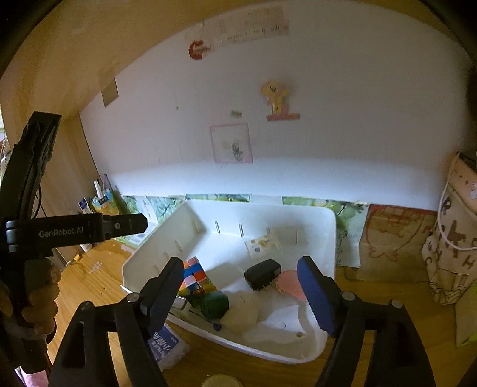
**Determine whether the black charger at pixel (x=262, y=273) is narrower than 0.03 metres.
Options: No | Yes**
No

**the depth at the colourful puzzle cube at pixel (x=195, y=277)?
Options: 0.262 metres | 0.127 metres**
0.262 metres

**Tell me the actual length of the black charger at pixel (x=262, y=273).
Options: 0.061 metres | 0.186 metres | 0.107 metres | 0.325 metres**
0.061 metres

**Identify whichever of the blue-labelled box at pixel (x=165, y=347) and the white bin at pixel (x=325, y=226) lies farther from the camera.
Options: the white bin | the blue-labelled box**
the white bin

